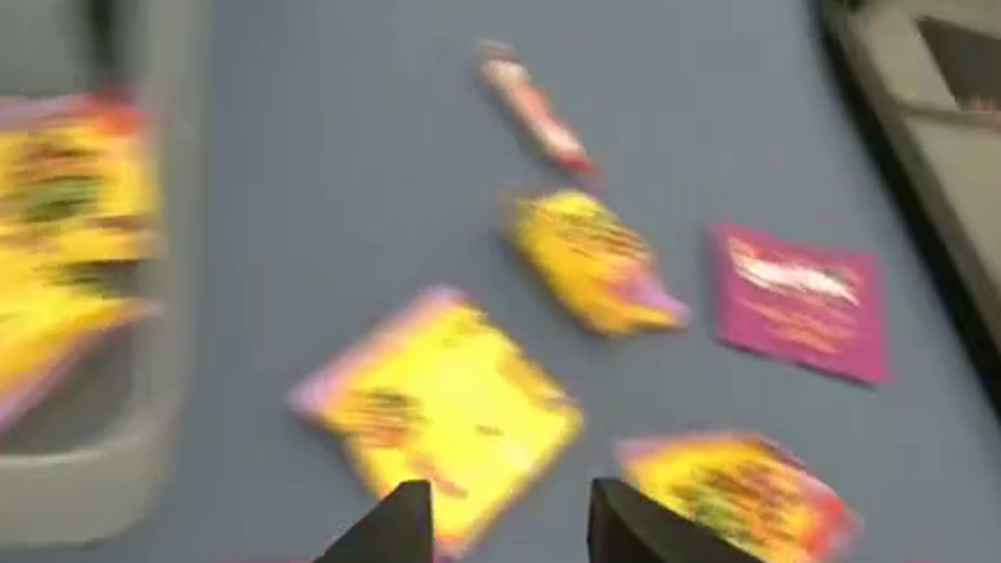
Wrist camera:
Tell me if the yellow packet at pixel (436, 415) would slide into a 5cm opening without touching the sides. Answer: nope
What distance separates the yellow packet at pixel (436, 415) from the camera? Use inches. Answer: around 10.6in
